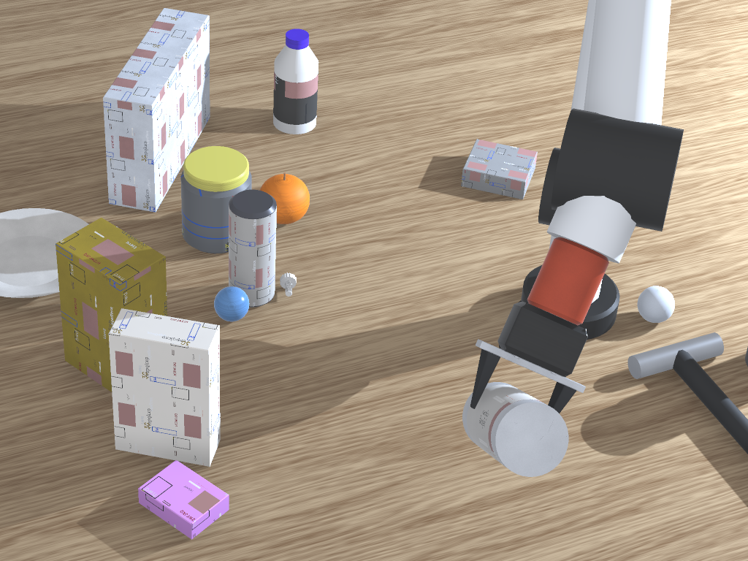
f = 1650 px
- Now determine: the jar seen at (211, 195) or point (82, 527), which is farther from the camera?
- the jar seen at (211, 195)
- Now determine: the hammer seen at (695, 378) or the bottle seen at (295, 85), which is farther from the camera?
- the bottle
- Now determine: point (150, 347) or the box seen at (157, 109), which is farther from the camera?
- the box seen at (157, 109)
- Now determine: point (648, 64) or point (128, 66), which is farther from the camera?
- point (128, 66)
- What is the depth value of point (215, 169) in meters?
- 1.92 m
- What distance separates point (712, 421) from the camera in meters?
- 1.79 m
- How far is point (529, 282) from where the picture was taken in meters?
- 1.90 m
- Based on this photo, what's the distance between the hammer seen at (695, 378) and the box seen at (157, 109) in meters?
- 0.70 m
